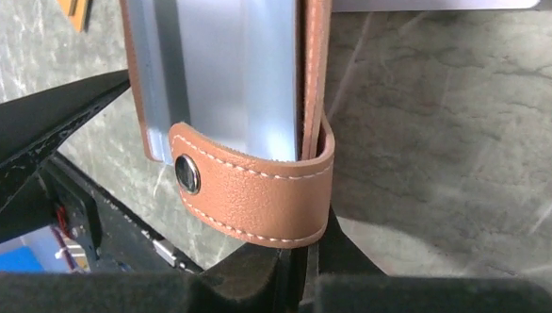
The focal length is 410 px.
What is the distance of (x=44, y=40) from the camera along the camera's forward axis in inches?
14.30

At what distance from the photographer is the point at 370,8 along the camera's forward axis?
0.13m

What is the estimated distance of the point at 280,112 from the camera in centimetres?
11.5

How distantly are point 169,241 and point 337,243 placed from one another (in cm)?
23.2

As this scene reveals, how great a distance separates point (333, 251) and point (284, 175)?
21mm

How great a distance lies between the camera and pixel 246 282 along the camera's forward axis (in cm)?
7.5

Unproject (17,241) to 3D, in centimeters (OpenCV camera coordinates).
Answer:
(-40.7, 13.5, 69.7)

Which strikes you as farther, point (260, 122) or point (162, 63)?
point (162, 63)

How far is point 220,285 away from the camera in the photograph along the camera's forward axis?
72mm

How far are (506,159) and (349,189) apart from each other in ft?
0.20

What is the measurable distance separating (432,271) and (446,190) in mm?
33

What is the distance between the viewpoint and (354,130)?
0.484 feet

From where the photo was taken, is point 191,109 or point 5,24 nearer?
point 191,109

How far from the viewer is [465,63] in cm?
11.0

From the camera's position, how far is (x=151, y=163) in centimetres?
28.4

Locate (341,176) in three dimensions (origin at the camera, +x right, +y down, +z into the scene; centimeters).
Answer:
(2.6, 0.8, 15.9)

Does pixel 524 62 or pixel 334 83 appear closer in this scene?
pixel 524 62
